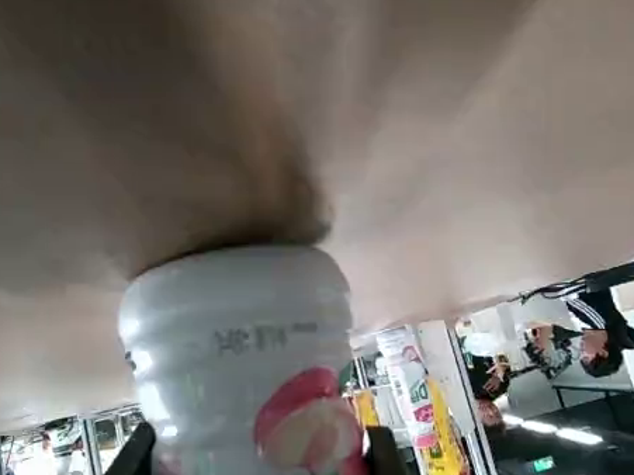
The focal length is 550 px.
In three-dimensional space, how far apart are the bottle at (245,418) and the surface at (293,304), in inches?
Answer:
1.0 in.
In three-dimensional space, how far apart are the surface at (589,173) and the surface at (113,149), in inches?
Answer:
5.2 in.
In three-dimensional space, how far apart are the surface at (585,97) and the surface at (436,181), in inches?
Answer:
1.4 in.
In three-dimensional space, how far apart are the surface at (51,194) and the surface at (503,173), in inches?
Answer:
3.9 in.
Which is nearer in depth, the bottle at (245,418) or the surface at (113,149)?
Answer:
The surface at (113,149).
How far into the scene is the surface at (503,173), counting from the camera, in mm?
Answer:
133 mm.
